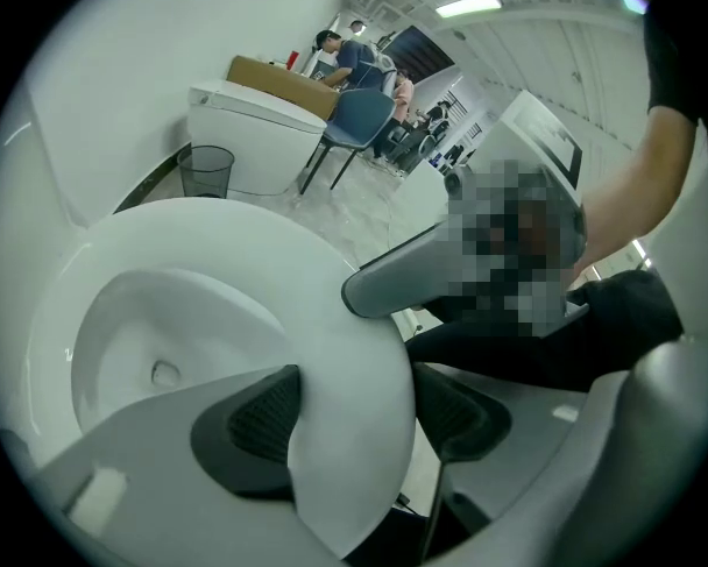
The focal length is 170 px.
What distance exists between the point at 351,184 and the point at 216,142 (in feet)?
3.958

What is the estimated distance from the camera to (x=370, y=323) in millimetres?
95

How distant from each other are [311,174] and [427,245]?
3.817 ft

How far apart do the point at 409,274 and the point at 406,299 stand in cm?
1.2

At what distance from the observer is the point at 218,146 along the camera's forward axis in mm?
553

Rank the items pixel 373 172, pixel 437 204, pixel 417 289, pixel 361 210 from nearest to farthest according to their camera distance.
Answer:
pixel 417 289 → pixel 361 210 → pixel 437 204 → pixel 373 172

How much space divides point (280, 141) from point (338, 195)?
27.87 inches

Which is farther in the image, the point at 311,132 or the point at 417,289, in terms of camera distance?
the point at 311,132

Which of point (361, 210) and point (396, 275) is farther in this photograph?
point (361, 210)

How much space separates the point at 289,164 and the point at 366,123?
25.47 inches

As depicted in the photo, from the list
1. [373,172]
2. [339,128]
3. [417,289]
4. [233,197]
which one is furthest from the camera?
[373,172]

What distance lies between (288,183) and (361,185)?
956mm

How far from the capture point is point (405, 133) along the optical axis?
2.628 meters

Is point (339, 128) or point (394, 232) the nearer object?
point (339, 128)

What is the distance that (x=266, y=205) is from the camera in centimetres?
86.8

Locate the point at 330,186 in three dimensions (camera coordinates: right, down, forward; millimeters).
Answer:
(-195, -782, 1312)

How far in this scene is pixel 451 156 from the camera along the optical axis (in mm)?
3383

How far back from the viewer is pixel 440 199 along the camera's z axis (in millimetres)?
1513

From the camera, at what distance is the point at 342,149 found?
78.53 inches

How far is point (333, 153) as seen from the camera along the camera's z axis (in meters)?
1.768

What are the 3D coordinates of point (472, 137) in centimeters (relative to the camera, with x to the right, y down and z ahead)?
(278.0, -342.8, 294.6)

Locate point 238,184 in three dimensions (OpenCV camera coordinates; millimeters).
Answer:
(-621, -526, 771)

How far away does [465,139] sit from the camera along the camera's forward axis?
3.018 metres
